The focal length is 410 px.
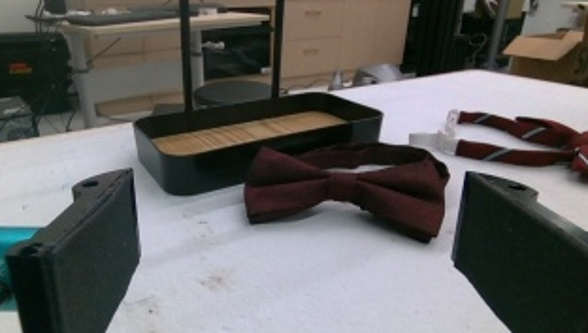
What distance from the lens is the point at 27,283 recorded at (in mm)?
60

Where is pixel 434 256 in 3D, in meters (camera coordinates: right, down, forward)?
(0.076, 0.050, 0.230)

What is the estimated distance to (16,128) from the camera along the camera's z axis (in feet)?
4.578

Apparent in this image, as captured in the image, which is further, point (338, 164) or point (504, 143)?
point (504, 143)

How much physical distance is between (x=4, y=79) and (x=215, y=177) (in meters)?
2.652

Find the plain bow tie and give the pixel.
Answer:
(347, 189)

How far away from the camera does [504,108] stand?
50.7 centimetres

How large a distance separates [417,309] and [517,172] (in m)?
0.198

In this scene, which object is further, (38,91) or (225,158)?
(38,91)

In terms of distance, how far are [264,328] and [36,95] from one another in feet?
9.087

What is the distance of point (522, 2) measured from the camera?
359.4 cm

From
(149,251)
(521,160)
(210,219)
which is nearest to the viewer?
(149,251)

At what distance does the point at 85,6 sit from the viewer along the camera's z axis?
215.4 cm

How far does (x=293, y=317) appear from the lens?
0.599ft

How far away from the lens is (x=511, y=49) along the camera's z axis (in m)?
2.102

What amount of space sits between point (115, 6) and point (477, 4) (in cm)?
267.4

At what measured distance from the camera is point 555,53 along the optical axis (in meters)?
2.015

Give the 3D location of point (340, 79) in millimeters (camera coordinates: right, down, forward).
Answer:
(338, -651, 3140)

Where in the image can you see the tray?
(257, 136)
